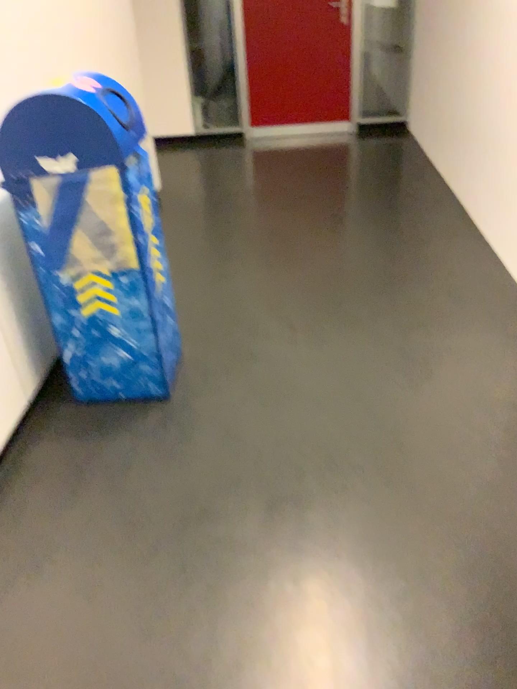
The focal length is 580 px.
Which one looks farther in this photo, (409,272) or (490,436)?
(409,272)

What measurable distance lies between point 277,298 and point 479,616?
1.73 m

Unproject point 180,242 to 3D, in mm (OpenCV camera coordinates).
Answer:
(-465, -573, 3477)

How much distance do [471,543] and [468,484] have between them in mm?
217

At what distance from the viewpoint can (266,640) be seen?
4.48 ft

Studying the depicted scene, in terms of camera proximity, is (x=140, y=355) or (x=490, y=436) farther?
(x=140, y=355)

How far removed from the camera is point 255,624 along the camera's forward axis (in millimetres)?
1399

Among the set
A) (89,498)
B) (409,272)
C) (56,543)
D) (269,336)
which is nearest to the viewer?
(56,543)

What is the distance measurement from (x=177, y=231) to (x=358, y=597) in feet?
8.73

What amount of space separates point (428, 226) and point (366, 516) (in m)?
2.27

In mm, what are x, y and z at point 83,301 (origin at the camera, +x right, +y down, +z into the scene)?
(-592, -121, 1960)

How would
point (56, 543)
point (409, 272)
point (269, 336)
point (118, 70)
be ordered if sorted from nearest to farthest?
point (56, 543)
point (269, 336)
point (409, 272)
point (118, 70)

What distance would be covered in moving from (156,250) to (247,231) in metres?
1.70

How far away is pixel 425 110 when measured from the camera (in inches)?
179

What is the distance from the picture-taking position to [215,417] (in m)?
2.08

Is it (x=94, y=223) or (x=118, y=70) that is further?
(x=118, y=70)

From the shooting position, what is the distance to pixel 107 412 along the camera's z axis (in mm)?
2145

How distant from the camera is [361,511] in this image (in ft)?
5.49

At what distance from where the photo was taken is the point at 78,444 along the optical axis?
2.00 metres

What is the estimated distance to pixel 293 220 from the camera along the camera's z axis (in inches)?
144

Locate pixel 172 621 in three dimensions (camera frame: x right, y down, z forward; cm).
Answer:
(-21, 70, 142)

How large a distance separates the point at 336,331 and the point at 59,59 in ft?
5.37

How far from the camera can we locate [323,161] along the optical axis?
15.9ft
